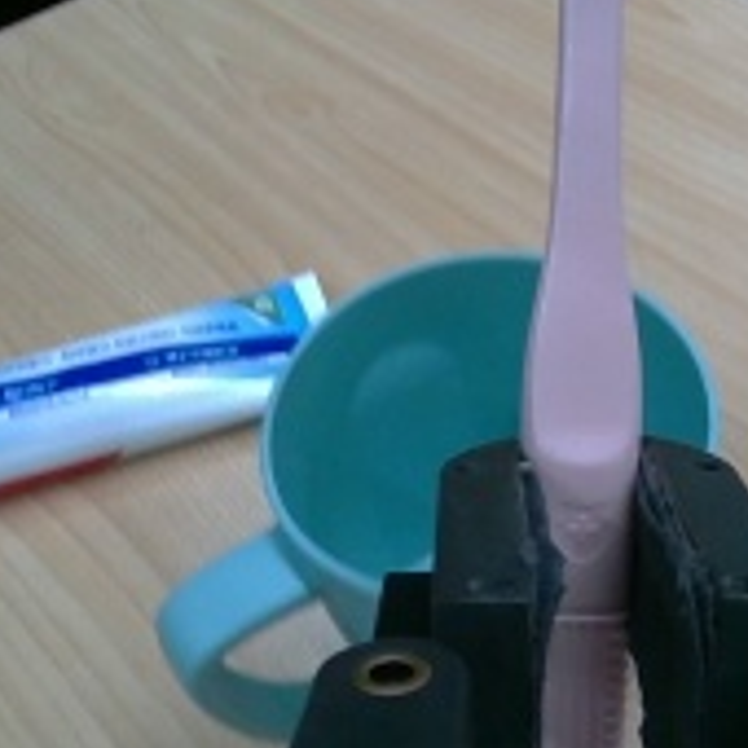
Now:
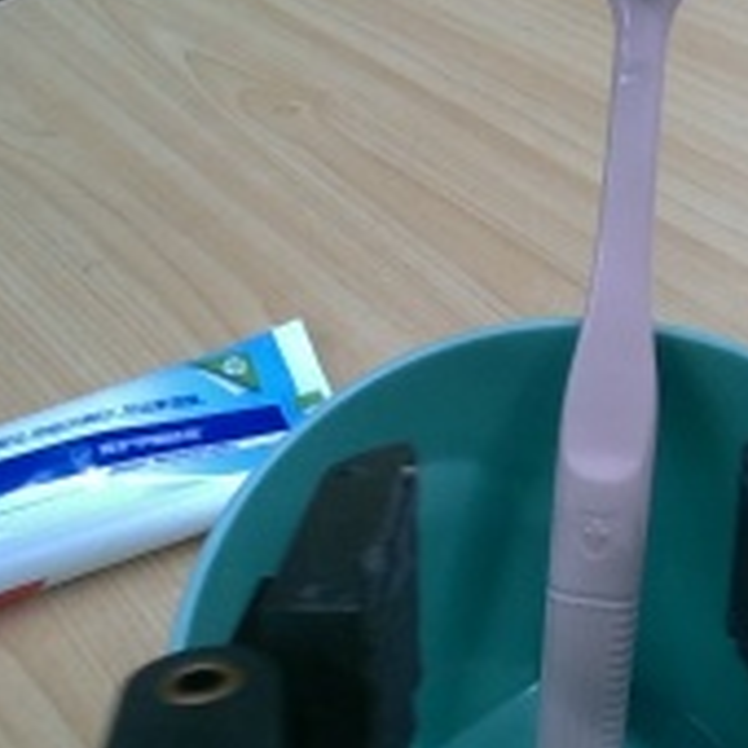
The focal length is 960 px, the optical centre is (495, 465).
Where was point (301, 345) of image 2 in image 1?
[313, 291]
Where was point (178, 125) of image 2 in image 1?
[213, 119]
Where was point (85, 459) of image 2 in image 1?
[155, 364]
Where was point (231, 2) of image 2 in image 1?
[255, 18]
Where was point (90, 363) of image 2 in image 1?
[147, 301]
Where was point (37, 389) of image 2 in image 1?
[105, 319]
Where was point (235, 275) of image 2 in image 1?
[260, 238]
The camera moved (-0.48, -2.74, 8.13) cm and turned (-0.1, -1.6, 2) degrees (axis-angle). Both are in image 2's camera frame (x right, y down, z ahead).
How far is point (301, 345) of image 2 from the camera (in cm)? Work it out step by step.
Same point in image 1: (313, 291)
Lens distortion: small
Corrected for the turn = (313, 291) rotated by (0.1, 1.6, -2) degrees = (335, 296)
Shift in y = 296 − 345 = -49 px
Pixels from centre = 296 − 465 = -169 px
Depth = (focal length × move down − pixels from centre × move ahead) ÷ shift = (960 × (-2.74) − (-169) × 8.13) ÷ (-49) = (-2630.4 − (-1373.97)) ÷ (-49) = -1256.43 ÷ (-49) = 25.6 cm
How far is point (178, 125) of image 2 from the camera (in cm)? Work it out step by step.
Same point in image 1: (213, 119)
Lens distortion: small
Corrected for the turn = (213, 119) rotated by (0.1, 1.6, -2) degrees = (230, 129)
Shift in x = 230 − 178 = 52 px
Pixels from centre = 230 − 495 = -265 px
Depth = (focal length × move right − pixels from centre × move ahead) ÷ shift = (960 × (-0.48) − (-265) × 8.13) ÷ 52 = (-460.8 − (-2154.45)) ÷ 52 = 1693.65 ÷ 52 = 32.6 cm
